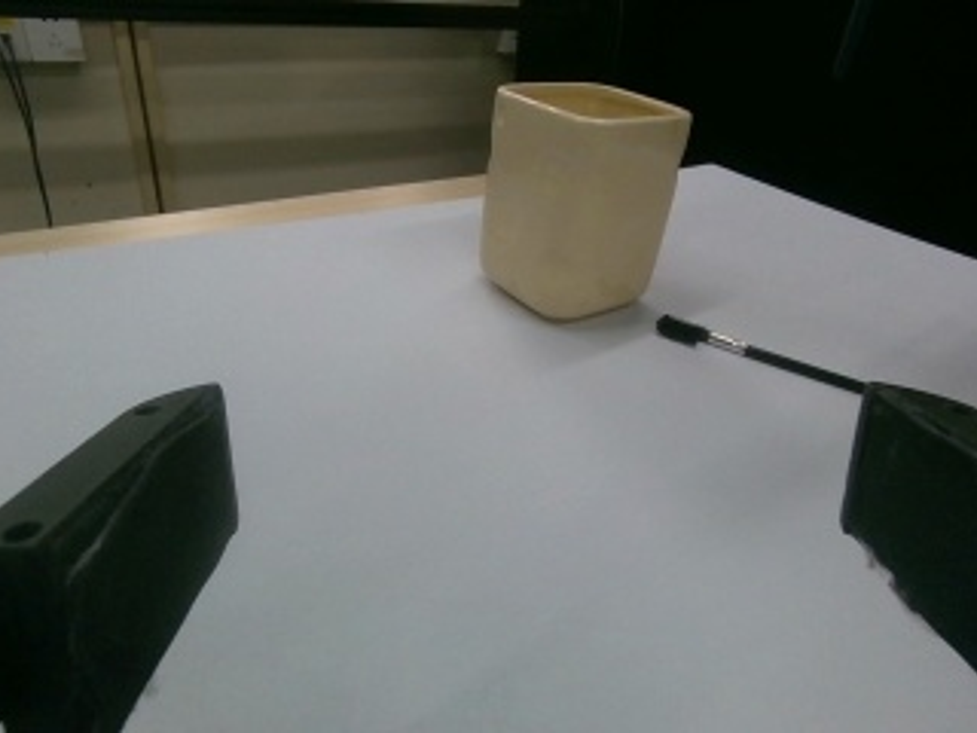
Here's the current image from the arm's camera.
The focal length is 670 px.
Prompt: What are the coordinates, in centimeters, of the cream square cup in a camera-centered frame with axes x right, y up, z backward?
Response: (5.5, 10.5, -30.4)

